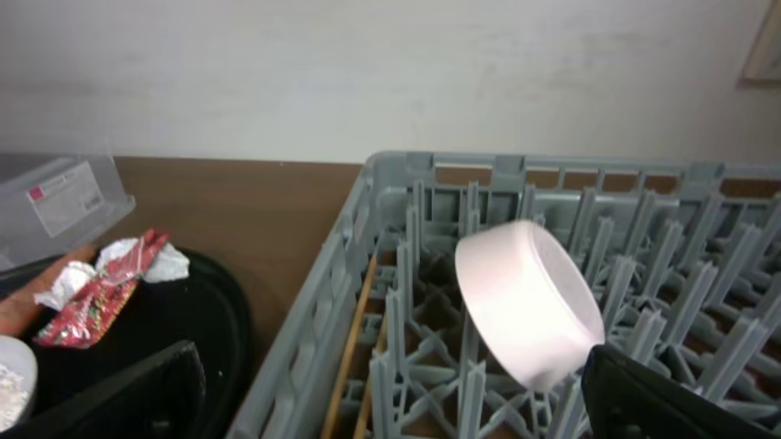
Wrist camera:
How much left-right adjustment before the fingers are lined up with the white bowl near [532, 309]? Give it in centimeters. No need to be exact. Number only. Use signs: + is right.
9

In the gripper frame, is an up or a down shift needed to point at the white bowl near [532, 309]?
down

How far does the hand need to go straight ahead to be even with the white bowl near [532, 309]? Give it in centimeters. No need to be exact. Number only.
12

